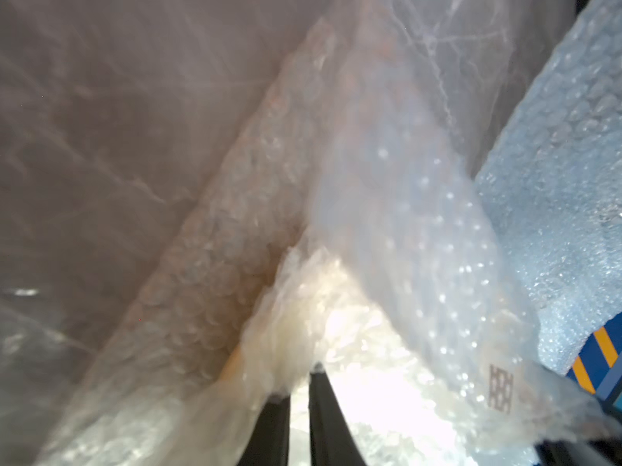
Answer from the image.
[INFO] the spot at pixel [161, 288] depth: 7.4 cm.
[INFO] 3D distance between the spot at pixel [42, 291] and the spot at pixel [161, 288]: 2.5 cm.
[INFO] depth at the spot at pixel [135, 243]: 6.6 cm.
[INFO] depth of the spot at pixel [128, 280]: 6.9 cm.
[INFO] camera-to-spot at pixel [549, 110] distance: 12.9 cm.
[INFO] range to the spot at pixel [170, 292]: 7.6 cm.
